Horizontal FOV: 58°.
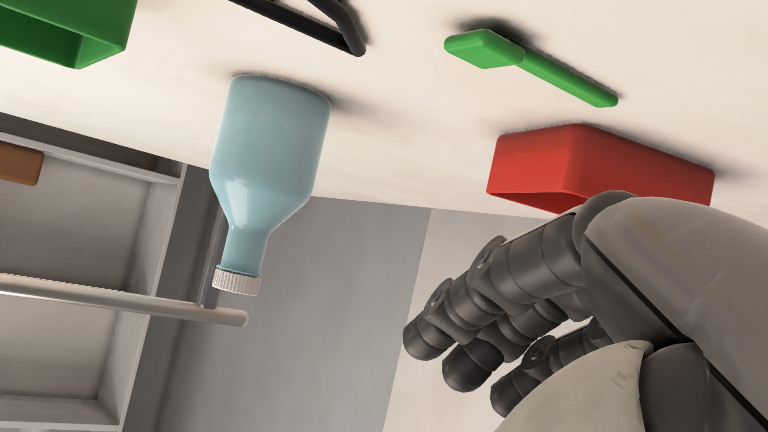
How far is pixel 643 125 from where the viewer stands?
49.5cm

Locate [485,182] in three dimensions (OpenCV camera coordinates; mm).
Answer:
(135, -45, 922)

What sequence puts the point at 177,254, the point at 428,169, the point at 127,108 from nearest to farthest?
the point at 428,169
the point at 127,108
the point at 177,254

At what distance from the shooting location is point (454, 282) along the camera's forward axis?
0.162 meters

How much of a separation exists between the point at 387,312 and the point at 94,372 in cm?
150.3

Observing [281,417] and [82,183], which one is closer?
[281,417]

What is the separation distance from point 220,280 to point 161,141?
2.563ft

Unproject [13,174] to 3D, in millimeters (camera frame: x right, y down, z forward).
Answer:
(-1282, -144, 2391)

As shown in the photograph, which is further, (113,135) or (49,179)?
(49,179)

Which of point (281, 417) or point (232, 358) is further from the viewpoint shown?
point (232, 358)

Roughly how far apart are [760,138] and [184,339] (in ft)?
9.836

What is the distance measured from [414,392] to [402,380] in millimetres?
59

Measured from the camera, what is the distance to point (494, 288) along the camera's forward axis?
0.149 m

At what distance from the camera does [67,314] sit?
2.779 m

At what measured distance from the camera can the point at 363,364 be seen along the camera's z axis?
6.804ft

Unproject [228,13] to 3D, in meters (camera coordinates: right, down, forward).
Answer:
(-0.102, -0.133, 0.452)

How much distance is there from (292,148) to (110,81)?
0.325 meters

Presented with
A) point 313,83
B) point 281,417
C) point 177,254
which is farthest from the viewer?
point 177,254

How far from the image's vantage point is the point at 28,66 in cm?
82.1

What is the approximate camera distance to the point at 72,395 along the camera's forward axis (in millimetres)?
2813

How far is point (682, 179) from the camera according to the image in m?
0.556

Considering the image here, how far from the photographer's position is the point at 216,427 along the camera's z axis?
2.723 metres

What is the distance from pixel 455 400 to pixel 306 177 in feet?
3.864
